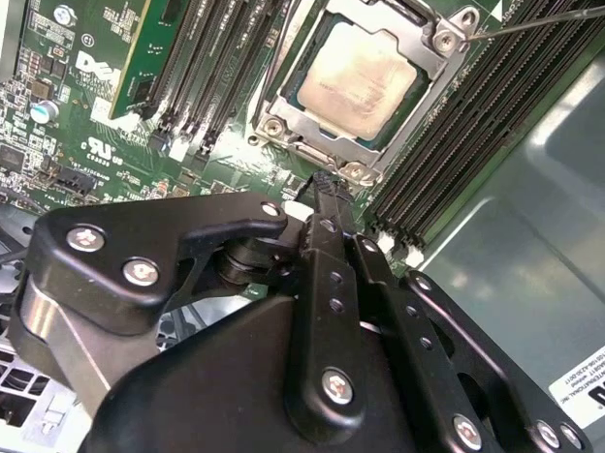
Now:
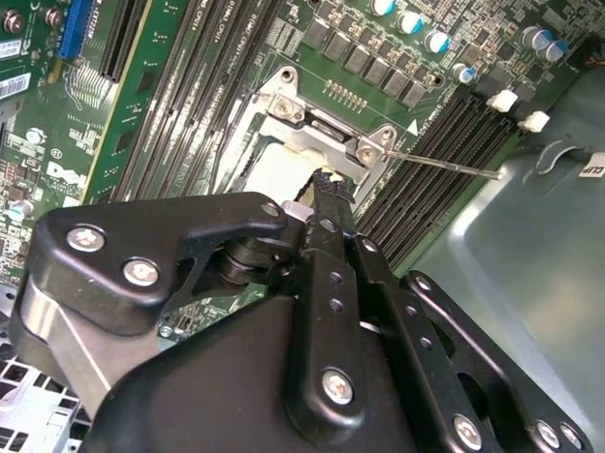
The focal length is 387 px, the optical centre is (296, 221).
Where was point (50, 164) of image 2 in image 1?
[81, 54]
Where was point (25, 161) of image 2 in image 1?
[52, 49]
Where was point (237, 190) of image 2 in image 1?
[294, 86]
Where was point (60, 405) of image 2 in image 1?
hidden
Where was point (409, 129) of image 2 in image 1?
[493, 12]
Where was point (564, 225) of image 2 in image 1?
out of view
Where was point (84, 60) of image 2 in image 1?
out of view
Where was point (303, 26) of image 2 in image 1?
out of view
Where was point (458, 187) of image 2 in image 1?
[540, 88]
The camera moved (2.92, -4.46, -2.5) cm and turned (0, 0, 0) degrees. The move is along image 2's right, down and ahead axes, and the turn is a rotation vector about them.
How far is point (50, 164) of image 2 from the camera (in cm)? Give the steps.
Match in image 1: (81, 54)
Lens distortion: small
With the camera's turn undone = (81, 54) rotated by (0, 0, 0) degrees = (81, 54)
Shift in y = 54 - 164 = -110 px
Pixels from centre = 54 - 221 = -167 px
Depth = (focal length · move down - pixels from centre · move ahead) / shift = (387 · (-4.46) - (-167) · (-2.5)) / (-110) = (-1726.02 - 417.5) / (-110) = -2143.52 / (-110) = 19.5 cm
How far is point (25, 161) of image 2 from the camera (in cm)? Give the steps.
Match in image 1: (52, 49)
Lens distortion: small
With the camera's turn undone = (52, 49) rotated by (0, 0, 0) degrees = (52, 49)
Shift in y = 49 - 161 = -112 px
Pixels from centre = 49 - 221 = -172 px
Depth = (focal length · move down - pixels from centre · move ahead) / shift = (387 · (-4.46) - (-172) · (-2.5)) / (-112) = (-1726.02 - 430) / (-112) = -2156.02 / (-112) = 19.3 cm
